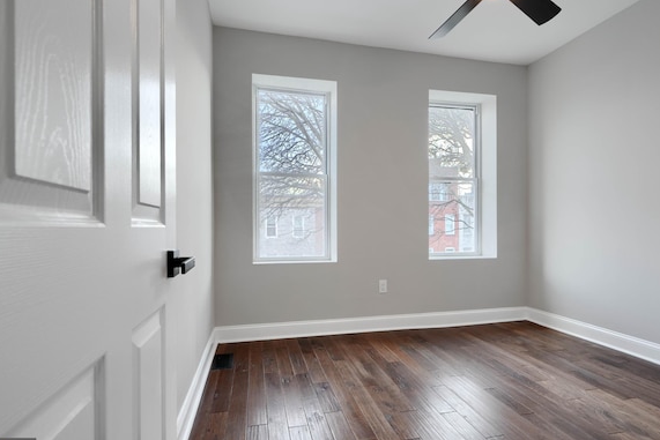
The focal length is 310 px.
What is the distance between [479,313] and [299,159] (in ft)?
8.07

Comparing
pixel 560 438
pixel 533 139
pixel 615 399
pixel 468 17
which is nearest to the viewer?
pixel 560 438

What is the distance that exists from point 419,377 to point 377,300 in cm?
97

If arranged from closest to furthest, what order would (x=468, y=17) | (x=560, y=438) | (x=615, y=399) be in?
(x=560, y=438) → (x=615, y=399) → (x=468, y=17)

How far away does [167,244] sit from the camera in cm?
82

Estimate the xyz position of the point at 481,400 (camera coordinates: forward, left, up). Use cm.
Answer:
(189, -90, -107)

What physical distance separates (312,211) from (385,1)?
1.86 meters

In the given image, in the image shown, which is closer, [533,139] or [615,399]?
[615,399]

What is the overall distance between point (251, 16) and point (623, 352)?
4.12 metres

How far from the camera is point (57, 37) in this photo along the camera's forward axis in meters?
0.38

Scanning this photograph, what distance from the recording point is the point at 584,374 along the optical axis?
2.22 metres

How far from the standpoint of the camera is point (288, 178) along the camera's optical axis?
3058 millimetres

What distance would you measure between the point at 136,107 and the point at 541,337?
11.6ft

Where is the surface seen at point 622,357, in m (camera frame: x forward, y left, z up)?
(2.51, -2.30, -1.08)

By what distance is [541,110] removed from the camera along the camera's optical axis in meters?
3.34

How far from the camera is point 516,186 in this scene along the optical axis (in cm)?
349

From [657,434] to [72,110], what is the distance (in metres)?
2.59

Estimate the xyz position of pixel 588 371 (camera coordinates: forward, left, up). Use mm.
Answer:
(2273, -1849, -1080)

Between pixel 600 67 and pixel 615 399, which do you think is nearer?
pixel 615 399

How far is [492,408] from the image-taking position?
1.80 meters

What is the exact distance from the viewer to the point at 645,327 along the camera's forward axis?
8.10ft

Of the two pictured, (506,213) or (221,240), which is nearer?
(221,240)

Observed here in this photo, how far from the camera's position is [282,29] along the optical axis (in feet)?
9.13
